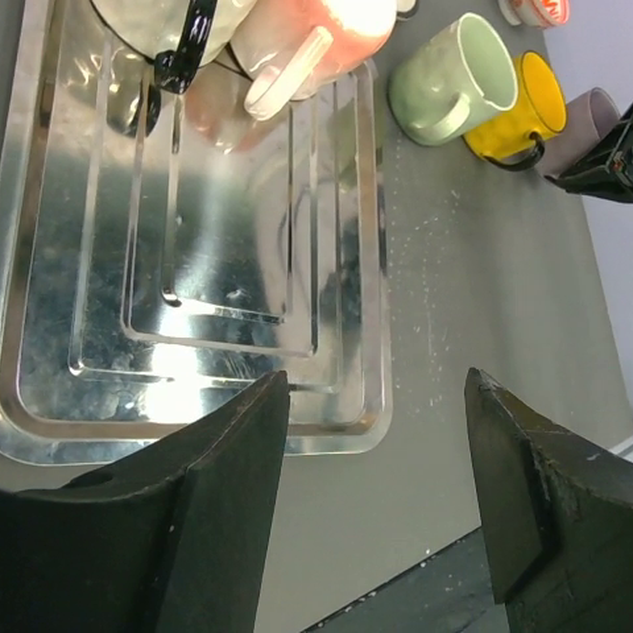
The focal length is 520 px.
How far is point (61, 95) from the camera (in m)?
0.28
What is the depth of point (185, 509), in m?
0.07
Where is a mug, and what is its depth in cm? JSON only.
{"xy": [458, 82], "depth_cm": 42.0}
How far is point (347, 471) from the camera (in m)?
0.36
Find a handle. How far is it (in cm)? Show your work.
Pixel: (276, 86)
Endpoints: (248, 113), (329, 32)
Size in the image = sqrt((329 - 248)^2 + (113 - 32)^2) = 115 px
True size: about 7.2 cm
Distance from the camera = focal length * true size / size in the image = 520 * 7.2 / 115 = 32.6 cm
